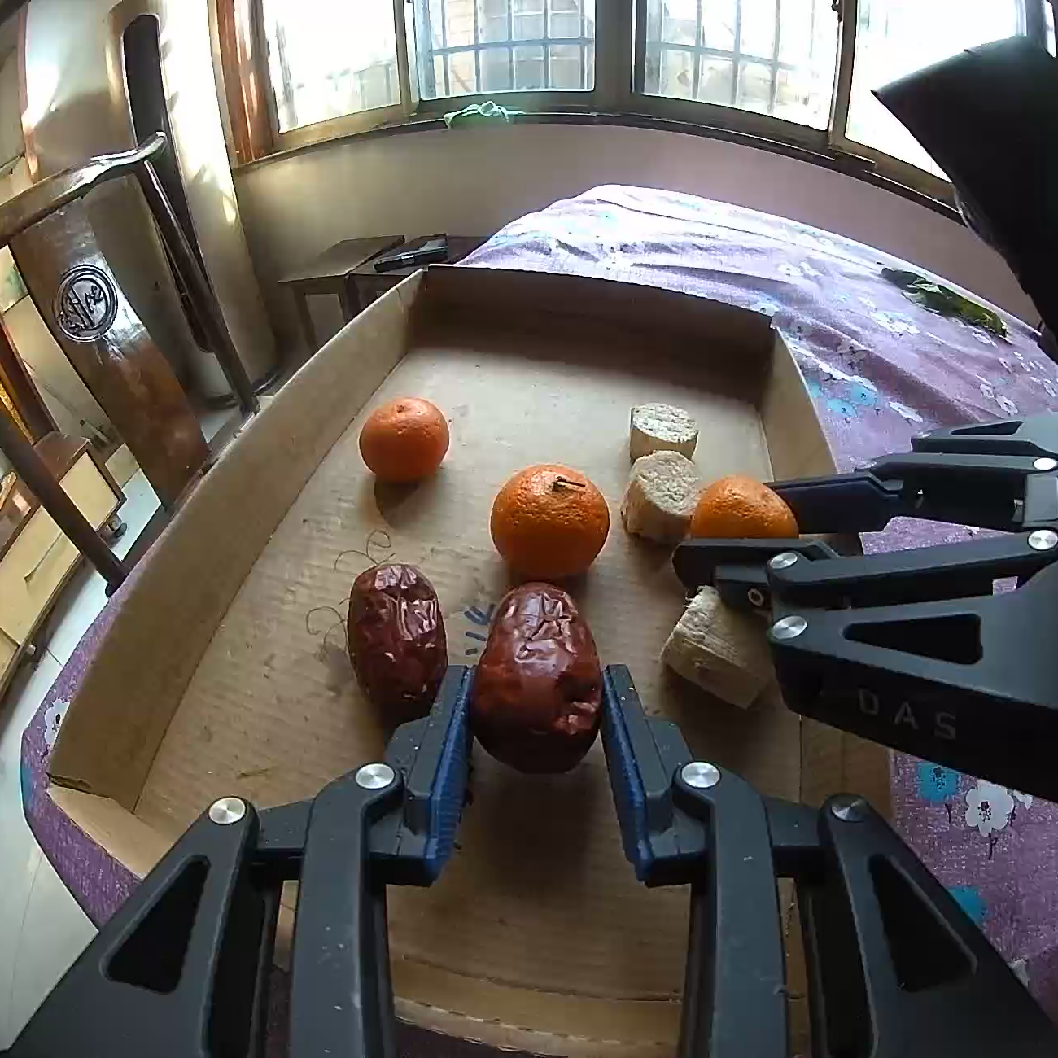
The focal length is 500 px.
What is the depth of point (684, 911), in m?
0.100
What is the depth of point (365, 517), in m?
0.176
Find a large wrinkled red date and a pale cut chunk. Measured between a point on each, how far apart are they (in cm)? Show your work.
Large wrinkled red date: pixel (536, 692), depth ≈ 10.0 cm
Pale cut chunk: pixel (717, 648), depth ≈ 12.3 cm
Gap in the image plane ≈ 4.7 cm
Depth gap = 12.3 - 10.0 = 2.3 cm
Distance = sqrt(gap in the image plane^2 + depth gap^2) = sqrt(4.7^2 + 2.3^2) = 5.2 cm
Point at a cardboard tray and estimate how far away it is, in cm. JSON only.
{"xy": [220, 681], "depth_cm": 13.3}
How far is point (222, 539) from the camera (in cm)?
14.5
